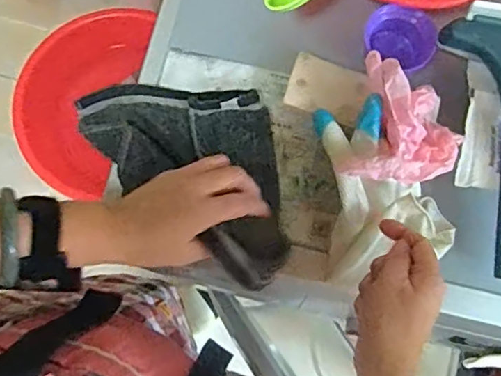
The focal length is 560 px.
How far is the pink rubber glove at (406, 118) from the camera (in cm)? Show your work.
Opposite edges: (396, 60), (365, 177)
Actual size ≈ 11.1 cm
Size in the image = √((396 − 365)² + (177 − 60)²) = 121 px
Distance = focal length × actual size ÷ size in the image = 560 × 11.1 ÷ 121 = 51.4 cm
